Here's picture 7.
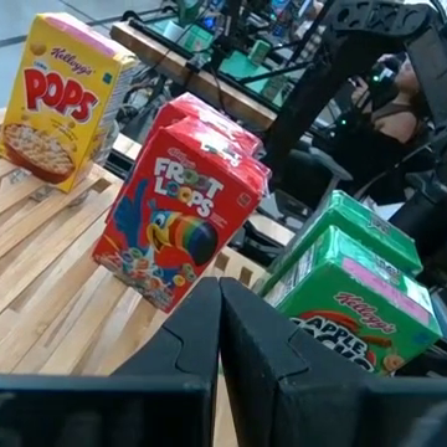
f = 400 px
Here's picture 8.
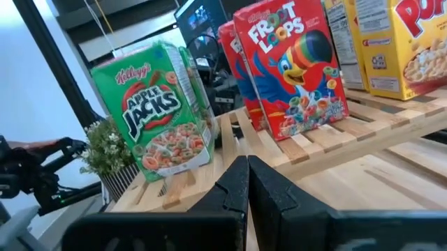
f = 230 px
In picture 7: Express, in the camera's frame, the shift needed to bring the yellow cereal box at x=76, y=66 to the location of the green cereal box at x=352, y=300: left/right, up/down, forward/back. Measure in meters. right by 0.170, down by 0.157 and back by 0.076
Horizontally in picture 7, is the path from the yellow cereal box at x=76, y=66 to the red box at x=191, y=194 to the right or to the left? right
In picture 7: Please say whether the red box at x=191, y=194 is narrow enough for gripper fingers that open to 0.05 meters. no
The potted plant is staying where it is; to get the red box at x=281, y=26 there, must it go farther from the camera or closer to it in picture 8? farther
